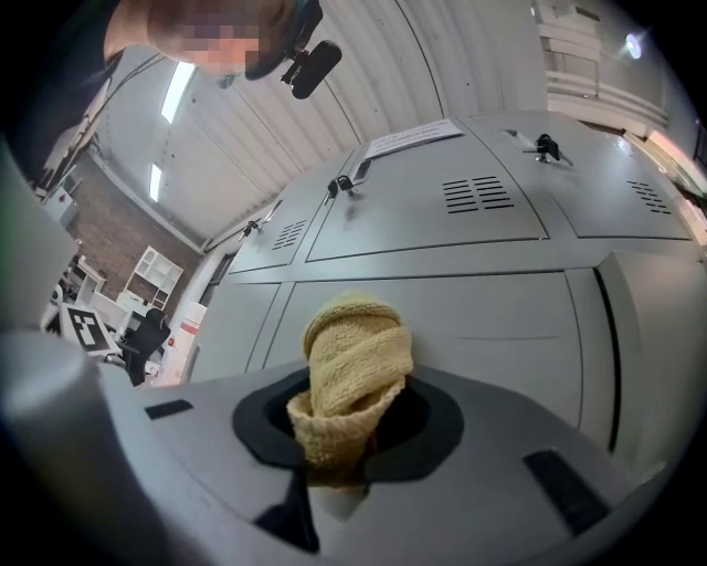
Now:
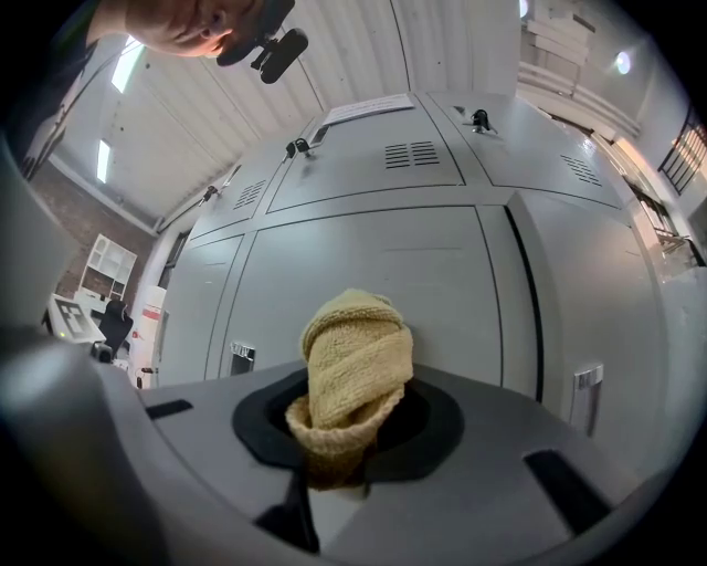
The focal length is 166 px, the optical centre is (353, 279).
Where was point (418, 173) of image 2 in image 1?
[489, 220]
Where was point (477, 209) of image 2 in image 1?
[567, 275]
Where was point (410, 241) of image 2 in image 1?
[490, 326]
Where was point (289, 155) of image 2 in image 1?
[331, 194]
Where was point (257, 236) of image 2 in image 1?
[295, 288]
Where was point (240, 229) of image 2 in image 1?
[277, 275]
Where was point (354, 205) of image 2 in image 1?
[412, 264]
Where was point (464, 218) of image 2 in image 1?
[554, 290]
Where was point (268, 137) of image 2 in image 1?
[310, 171]
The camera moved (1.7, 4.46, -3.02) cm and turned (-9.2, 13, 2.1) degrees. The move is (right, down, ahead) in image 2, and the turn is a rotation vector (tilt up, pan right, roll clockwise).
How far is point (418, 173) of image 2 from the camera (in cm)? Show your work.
Match in image 1: (489, 220)
Lens distortion: too large to triangulate
Estimated depth ≈ 16.6 cm
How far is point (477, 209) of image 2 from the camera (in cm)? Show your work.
Match in image 1: (567, 275)
Lens distortion: too large to triangulate
Estimated depth ≈ 12.9 cm
